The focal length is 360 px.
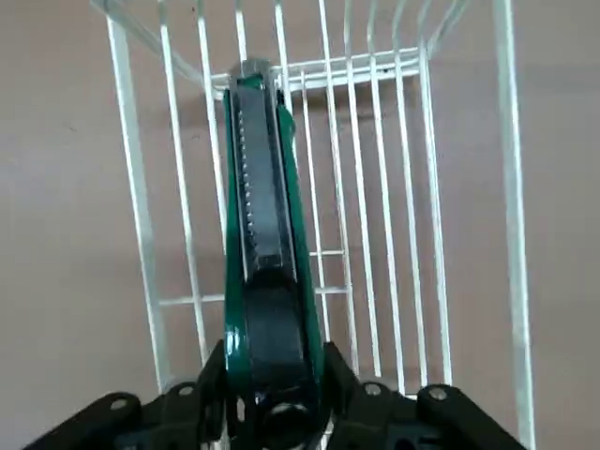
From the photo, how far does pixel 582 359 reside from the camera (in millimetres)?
309

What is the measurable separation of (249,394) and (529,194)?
29.4 cm

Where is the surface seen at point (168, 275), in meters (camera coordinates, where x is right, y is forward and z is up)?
(-0.124, 0.339, -0.045)

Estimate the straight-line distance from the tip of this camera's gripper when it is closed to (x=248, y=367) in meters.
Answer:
0.044

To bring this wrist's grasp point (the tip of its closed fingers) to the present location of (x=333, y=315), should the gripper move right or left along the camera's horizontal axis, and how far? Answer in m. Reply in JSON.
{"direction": "right", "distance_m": 0.037}

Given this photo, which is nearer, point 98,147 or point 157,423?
point 157,423

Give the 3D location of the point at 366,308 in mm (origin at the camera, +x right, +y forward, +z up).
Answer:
(57, 322, -73)

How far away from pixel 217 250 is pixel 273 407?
0.236m

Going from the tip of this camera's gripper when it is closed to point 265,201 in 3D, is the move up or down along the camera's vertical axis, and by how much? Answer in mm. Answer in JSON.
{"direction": "up", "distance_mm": 63}

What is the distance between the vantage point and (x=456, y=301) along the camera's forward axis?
31.5 centimetres

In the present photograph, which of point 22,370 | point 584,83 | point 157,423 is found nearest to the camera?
point 157,423

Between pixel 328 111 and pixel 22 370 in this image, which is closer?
pixel 328 111

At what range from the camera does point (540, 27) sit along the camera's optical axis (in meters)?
0.292

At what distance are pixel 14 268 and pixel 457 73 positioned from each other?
0.448 m

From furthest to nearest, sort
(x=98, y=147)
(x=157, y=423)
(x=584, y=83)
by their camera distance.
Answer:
(x=98, y=147) > (x=584, y=83) > (x=157, y=423)

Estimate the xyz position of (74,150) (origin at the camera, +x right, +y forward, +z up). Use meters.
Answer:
(-0.212, 0.338, 0.071)

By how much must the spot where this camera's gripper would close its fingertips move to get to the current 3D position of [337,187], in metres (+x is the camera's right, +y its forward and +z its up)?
(0.040, 0.157, 0.088)

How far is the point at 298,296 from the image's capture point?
0.118 meters

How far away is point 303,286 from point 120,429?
64 millimetres

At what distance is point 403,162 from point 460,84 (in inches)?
3.13

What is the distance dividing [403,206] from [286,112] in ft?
0.640

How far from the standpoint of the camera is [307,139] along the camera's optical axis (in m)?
0.310

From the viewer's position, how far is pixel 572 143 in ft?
0.974

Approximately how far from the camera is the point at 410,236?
313 millimetres

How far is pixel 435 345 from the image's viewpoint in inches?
12.60

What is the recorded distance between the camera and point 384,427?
0.096 m

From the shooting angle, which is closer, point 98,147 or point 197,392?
point 197,392
